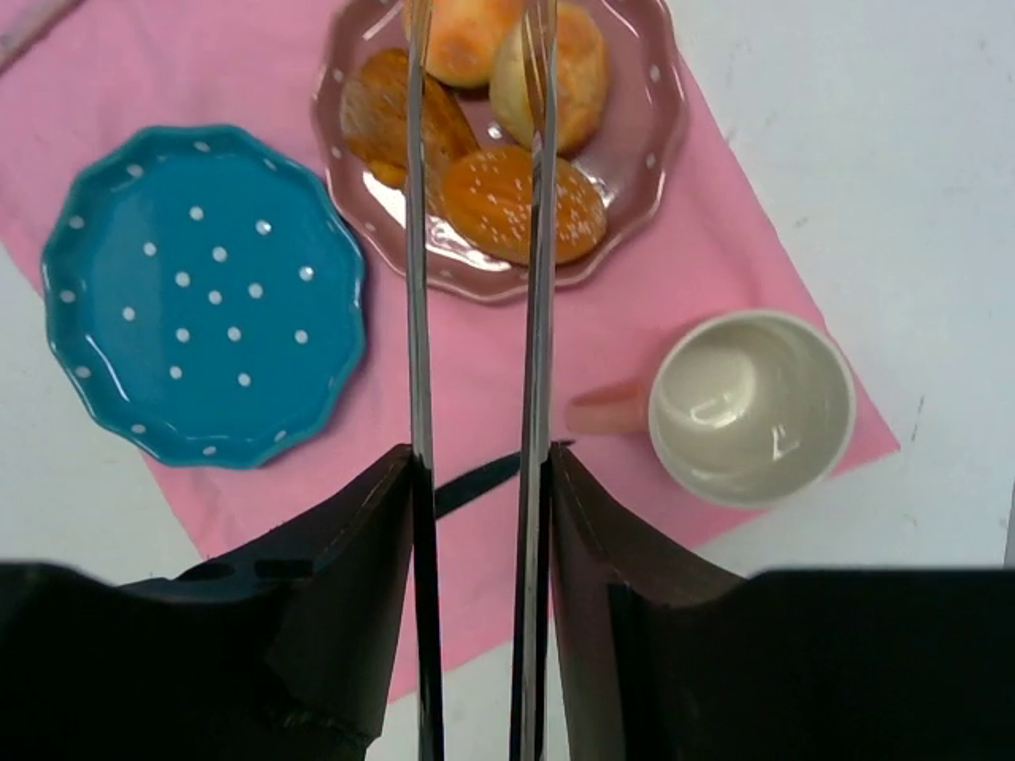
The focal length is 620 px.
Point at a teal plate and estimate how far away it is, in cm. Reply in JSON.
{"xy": [202, 262], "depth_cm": 36.5}
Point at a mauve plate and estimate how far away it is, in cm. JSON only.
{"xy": [625, 159], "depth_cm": 33.2}
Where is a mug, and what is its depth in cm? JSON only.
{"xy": [746, 408], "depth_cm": 34.3}
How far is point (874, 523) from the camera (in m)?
0.353
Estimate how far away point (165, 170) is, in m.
0.359
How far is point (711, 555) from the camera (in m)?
0.361
